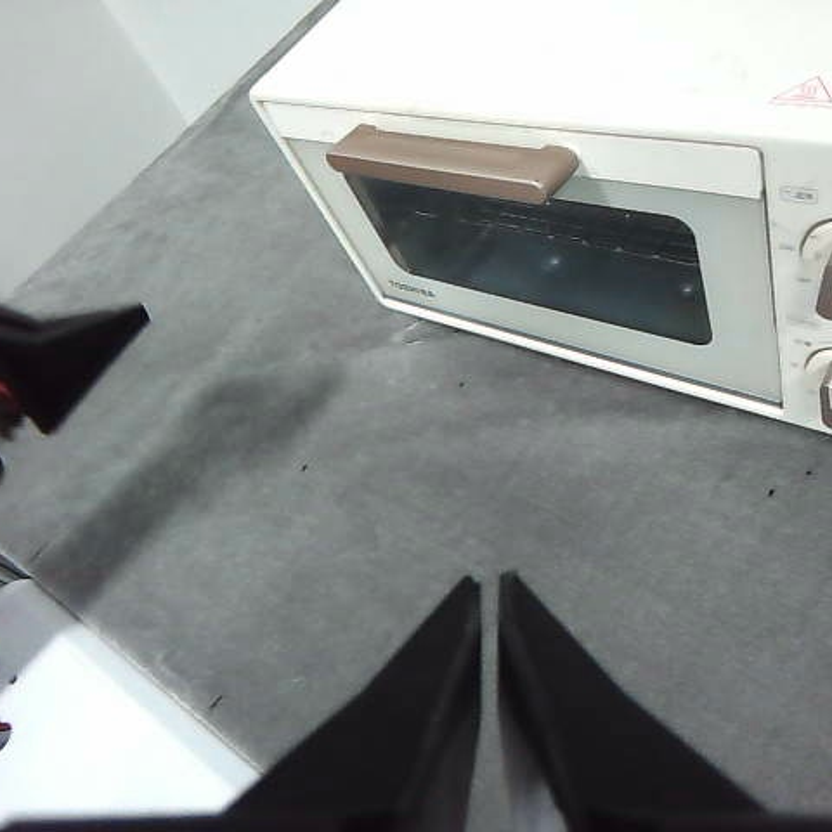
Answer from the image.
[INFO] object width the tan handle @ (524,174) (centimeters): 2.4
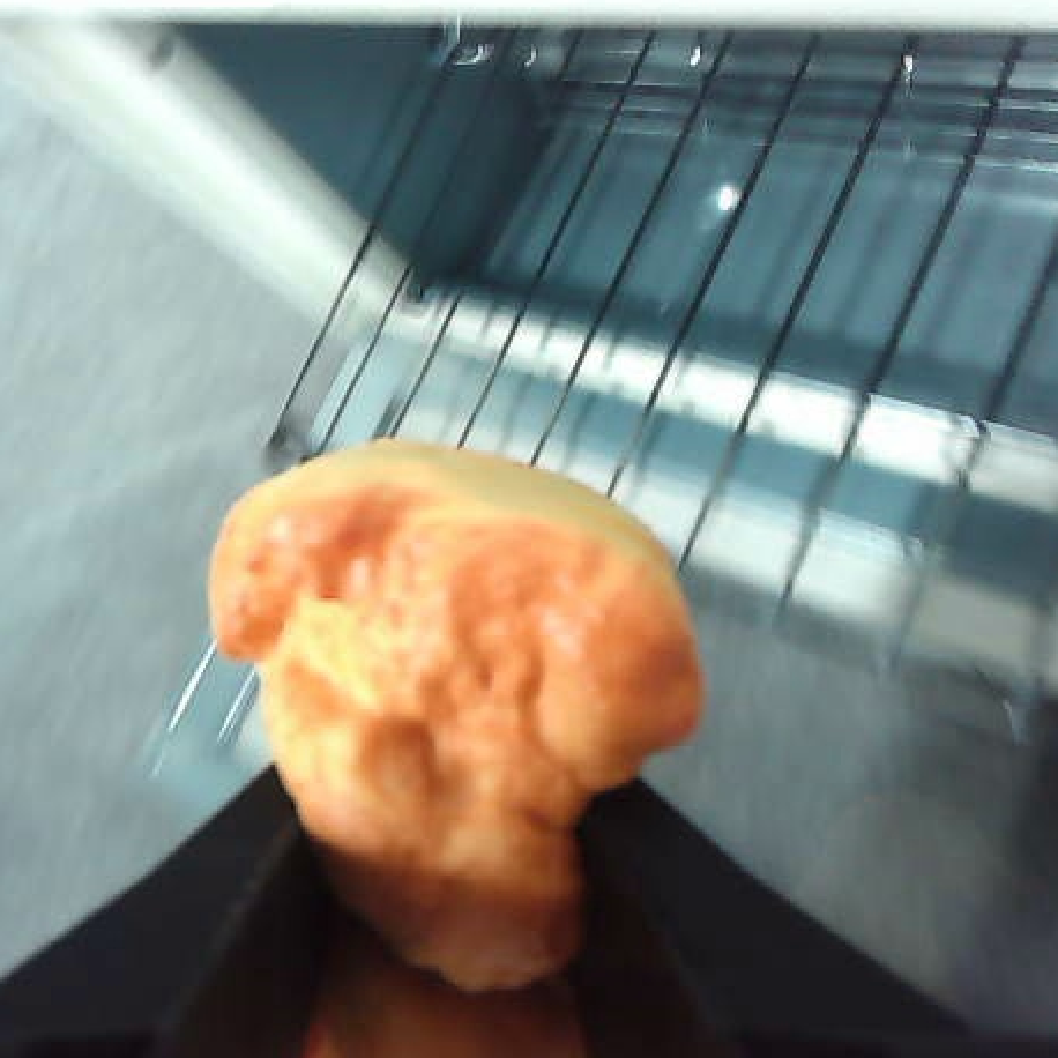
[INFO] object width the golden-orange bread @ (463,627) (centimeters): 3.9
